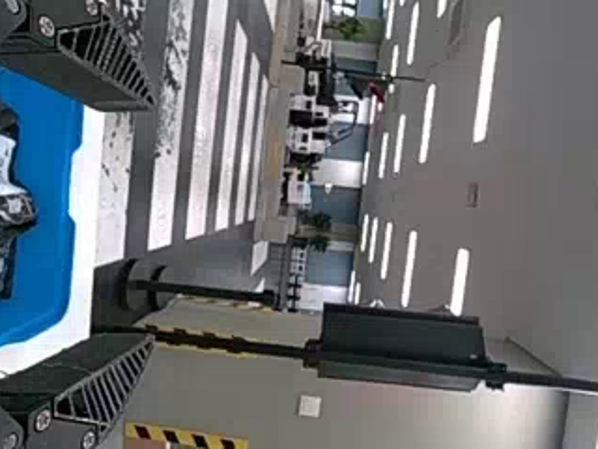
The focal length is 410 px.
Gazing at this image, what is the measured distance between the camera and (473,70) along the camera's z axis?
491.5cm

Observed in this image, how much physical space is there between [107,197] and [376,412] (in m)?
2.003

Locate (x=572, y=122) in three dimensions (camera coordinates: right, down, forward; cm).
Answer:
(187.2, -69.8, 273.0)

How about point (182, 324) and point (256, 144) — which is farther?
point (256, 144)

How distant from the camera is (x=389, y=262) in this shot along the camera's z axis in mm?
8207

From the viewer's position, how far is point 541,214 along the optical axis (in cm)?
299.0

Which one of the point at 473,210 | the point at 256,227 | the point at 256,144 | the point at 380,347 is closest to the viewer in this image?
the point at 380,347

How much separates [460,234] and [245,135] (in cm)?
301.0

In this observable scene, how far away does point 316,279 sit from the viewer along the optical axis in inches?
499.38

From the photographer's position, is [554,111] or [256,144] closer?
[554,111]

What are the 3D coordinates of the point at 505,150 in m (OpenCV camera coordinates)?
(1.937, -0.693, 3.763)

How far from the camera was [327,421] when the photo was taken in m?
2.508

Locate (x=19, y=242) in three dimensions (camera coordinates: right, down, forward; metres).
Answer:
(-0.315, 0.020, 0.455)

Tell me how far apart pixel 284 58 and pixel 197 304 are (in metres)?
5.075

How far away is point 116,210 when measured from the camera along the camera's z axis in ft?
7.338

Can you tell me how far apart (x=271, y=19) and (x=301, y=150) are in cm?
394.9

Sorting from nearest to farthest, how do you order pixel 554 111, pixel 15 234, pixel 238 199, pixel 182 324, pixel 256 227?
pixel 15 234, pixel 182 324, pixel 554 111, pixel 238 199, pixel 256 227

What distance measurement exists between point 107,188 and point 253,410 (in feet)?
5.222

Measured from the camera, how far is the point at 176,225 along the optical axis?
3191 millimetres

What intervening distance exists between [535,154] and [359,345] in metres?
2.410

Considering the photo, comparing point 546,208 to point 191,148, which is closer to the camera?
point 546,208

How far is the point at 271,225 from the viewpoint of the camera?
303.69 inches

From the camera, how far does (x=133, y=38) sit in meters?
2.161
